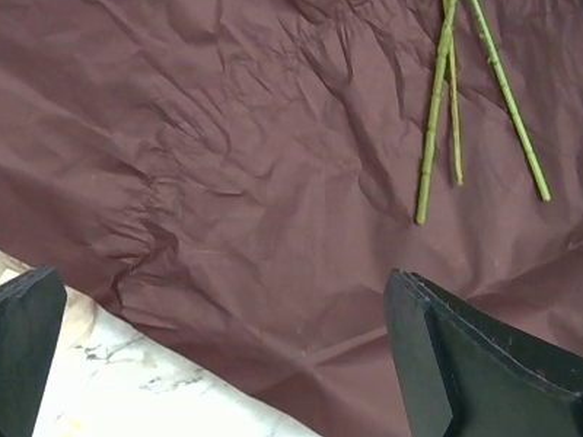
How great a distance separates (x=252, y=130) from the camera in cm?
36.9

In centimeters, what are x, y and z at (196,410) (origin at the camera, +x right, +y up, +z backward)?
(-5.9, -11.9, -35.1)

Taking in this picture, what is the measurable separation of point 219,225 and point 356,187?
0.098 metres

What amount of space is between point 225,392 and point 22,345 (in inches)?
9.86

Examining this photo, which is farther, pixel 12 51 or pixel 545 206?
pixel 545 206

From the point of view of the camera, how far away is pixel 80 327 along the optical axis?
33.0cm

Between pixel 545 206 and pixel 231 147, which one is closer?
pixel 231 147

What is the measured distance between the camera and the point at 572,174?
45.0 centimetres

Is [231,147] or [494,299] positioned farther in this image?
[494,299]

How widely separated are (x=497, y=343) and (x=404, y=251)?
1.002ft

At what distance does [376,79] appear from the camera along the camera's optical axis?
40.1 centimetres

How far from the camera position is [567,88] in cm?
45.5

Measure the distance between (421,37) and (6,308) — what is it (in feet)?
1.212

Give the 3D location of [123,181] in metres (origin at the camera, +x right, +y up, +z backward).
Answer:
(-0.101, 0.022, -0.335)

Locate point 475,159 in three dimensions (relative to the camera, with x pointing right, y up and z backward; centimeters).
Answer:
(13.3, 4.3, -42.4)

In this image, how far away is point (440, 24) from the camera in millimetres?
422

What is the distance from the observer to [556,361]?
8.9 cm

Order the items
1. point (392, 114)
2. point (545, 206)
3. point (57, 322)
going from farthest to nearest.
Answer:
point (545, 206)
point (392, 114)
point (57, 322)

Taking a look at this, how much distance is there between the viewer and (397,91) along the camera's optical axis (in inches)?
15.97

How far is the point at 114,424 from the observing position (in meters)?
0.335

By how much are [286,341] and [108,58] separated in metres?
0.208

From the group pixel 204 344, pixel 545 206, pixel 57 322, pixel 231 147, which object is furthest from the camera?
pixel 545 206

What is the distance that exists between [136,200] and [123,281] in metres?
0.050
